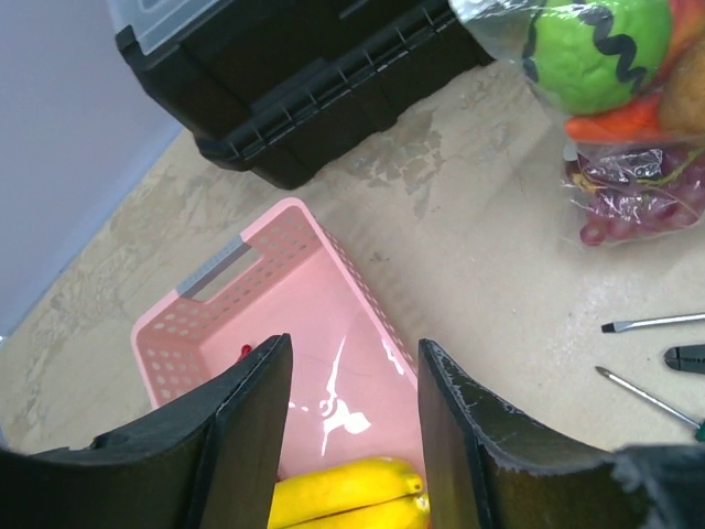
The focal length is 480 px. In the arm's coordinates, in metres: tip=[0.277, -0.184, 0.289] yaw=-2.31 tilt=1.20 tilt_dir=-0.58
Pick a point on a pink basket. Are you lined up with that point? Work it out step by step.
Pink basket: pixel (282, 278)
Where the gripper would land if lowered vertically: (494, 397)
Error right in the picture ≈ -0.204 m
Error up in the picture ≈ 0.123 m
Picture right, in the arm's axes = (cos(yaw), sin(yaw)) = (cos(-2.31), sin(-2.31)) = (-0.674, -0.739)
Picture up, in the arm's axes = (-sin(yaw), cos(yaw)) = (0.739, -0.674)
Move = error right · picture right + error up · picture up = -0.204 · (-0.674, -0.739) + 0.123 · (0.739, -0.674) = (0.228, 0.068) m
Goal = tip + move = (0.277, -0.184) + (0.228, 0.068) = (0.505, -0.116) m
Distance to move = √(0.228² + 0.068²) = 0.238 m
Lined up (within 0.02 m)? 0.238 ≥ 0.02, so no
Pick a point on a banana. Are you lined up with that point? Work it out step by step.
Banana: pixel (369, 482)
Where the gripper would land if lowered vertically: (494, 397)
Error right in the picture ≈ -0.095 m
Error up in the picture ≈ -0.064 m
Picture right, in the arm's axes = (cos(yaw), sin(yaw)) = (cos(-2.31), sin(-2.31)) = (-0.674, -0.739)
Picture up, in the arm's axes = (-sin(yaw), cos(yaw)) = (0.739, -0.674)
Move = error right · picture right + error up · picture up = -0.095 · (-0.674, -0.739) + (-0.064) · (0.739, -0.674) = (0.017, 0.113) m
Goal = tip + move = (0.277, -0.184) + (0.017, 0.113) = (0.294, -0.071) m
Distance to move = √(0.017² + 0.113²) = 0.114 m
Lined up (within 0.02 m)? 0.114 ≥ 0.02, so no
